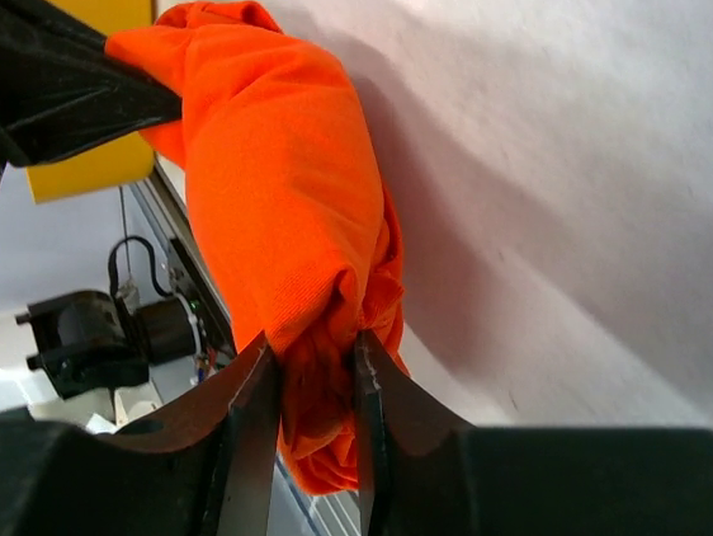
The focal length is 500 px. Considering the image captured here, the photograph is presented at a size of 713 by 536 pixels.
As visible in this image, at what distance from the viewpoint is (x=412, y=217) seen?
21.6 centimetres

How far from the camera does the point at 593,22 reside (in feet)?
0.452

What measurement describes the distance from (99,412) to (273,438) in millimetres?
863

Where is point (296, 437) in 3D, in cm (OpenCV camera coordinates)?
(-1.7, 4.8, 13.9)

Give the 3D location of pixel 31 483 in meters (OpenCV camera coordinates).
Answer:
(-0.022, 0.015, 0.033)

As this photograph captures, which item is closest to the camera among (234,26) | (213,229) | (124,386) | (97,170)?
(213,229)

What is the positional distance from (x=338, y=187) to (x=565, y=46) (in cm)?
7.7

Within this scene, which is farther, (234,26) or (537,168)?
(234,26)

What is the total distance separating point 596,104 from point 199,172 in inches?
4.88

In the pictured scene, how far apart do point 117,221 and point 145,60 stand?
1.939 ft

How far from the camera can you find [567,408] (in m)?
0.172

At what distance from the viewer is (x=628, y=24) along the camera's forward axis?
0.430 ft

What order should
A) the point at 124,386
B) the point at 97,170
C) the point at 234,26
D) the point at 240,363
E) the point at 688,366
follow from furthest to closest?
the point at 97,170, the point at 124,386, the point at 234,26, the point at 688,366, the point at 240,363

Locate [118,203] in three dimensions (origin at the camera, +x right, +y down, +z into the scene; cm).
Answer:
(-35.1, -9.5, 72.2)

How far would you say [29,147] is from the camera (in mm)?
227

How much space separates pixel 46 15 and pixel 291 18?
11.2 cm

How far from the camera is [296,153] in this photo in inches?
6.03

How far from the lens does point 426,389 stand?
23.4 cm

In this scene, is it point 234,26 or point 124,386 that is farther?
point 124,386

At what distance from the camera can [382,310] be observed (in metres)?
0.167

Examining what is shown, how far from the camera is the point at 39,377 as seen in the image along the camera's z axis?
1.278 ft

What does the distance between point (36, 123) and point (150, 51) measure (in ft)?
0.225
